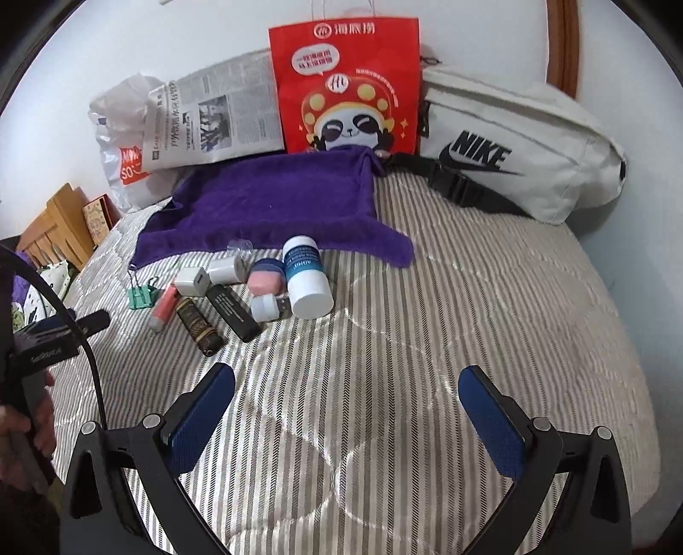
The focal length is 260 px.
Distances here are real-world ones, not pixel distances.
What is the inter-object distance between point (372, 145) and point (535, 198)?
27.3 centimetres

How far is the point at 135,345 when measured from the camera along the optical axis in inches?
8.49

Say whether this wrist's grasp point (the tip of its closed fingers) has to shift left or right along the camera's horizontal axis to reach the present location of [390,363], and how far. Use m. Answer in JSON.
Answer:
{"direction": "right", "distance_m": 0.033}

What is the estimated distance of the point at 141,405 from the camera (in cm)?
17.1

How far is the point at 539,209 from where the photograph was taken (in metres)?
0.293

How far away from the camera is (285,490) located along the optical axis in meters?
0.135

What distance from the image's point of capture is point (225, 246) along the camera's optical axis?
0.293 meters

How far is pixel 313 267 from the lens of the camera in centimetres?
22.4

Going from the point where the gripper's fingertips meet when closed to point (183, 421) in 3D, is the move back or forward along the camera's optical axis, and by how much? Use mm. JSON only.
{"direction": "back", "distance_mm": 66}

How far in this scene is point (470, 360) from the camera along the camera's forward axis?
190 mm

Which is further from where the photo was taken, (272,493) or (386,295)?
(386,295)

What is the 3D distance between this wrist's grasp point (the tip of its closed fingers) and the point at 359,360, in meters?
0.072

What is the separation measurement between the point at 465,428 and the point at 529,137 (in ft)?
1.151

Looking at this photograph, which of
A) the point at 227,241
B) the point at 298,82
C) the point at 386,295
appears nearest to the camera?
the point at 386,295

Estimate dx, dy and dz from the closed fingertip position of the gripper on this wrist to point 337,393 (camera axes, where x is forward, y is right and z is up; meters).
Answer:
(0.052, -0.008, -0.039)

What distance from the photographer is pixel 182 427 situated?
0.202ft

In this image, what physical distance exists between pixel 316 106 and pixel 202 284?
0.323m

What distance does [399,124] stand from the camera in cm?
36.1

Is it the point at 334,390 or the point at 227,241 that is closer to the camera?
the point at 334,390

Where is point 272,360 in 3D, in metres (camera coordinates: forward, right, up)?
(0.203, -0.060, -0.057)

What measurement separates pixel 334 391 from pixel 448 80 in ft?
1.396

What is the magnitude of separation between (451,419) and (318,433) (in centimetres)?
9.5

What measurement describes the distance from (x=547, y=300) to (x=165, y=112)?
66.3 cm

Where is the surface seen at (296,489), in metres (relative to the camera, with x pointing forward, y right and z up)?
(0.136, -0.033, -0.133)

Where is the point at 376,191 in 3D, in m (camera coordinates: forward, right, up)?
(0.366, 0.043, 0.146)

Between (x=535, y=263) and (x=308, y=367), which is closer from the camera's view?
(x=308, y=367)

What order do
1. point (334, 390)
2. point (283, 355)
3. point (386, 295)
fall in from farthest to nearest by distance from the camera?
1. point (386, 295)
2. point (283, 355)
3. point (334, 390)
